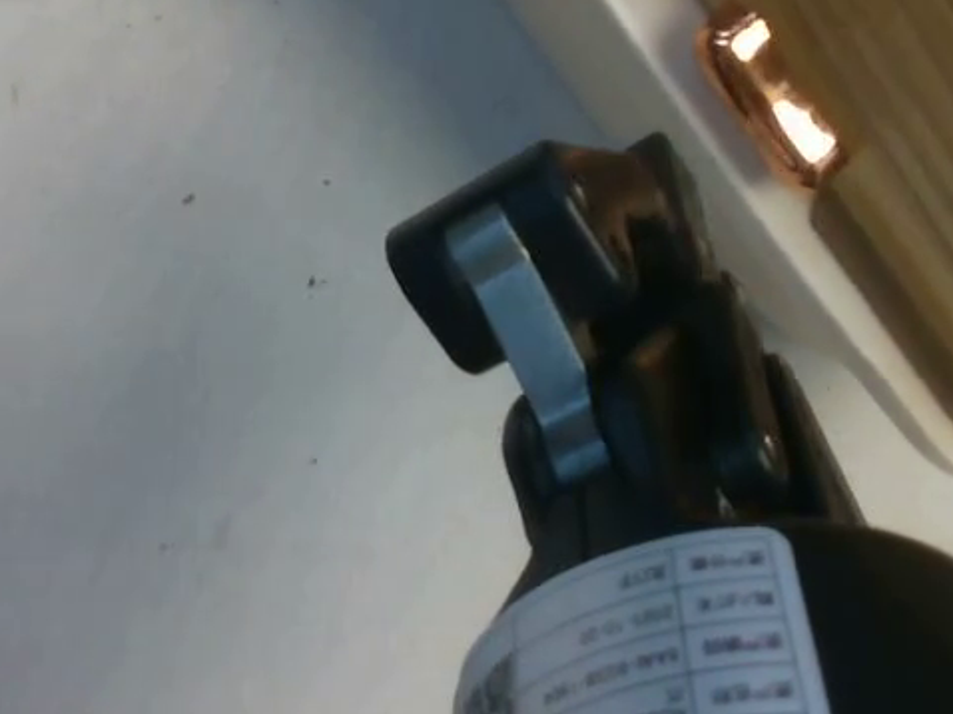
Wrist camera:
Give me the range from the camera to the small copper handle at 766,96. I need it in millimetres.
240
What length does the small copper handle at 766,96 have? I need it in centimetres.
4.1
